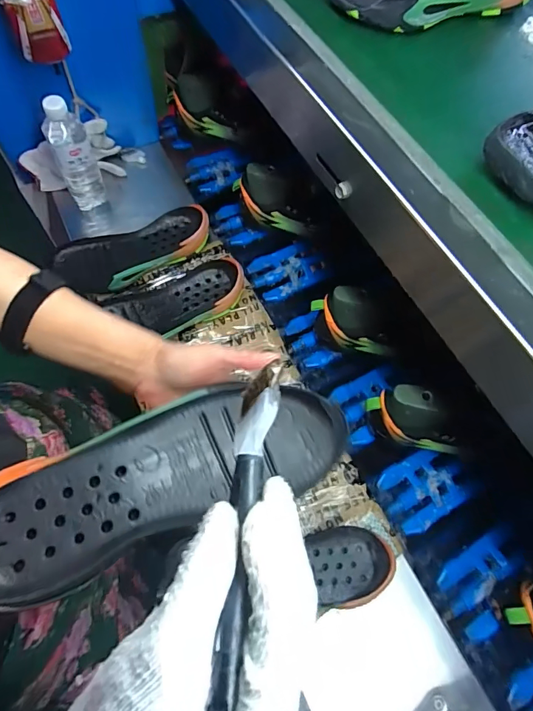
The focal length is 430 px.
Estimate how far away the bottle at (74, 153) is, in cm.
73.3
